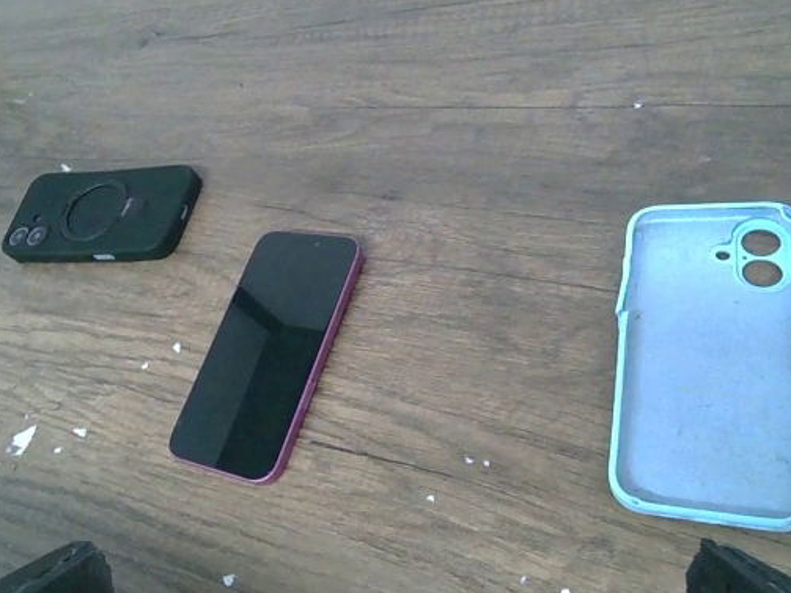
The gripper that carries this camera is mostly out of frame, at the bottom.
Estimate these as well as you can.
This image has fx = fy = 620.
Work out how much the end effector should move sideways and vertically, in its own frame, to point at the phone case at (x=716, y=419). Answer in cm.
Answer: 13 centimetres to the right; 6 centimetres down
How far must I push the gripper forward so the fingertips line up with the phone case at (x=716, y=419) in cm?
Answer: 15 centimetres
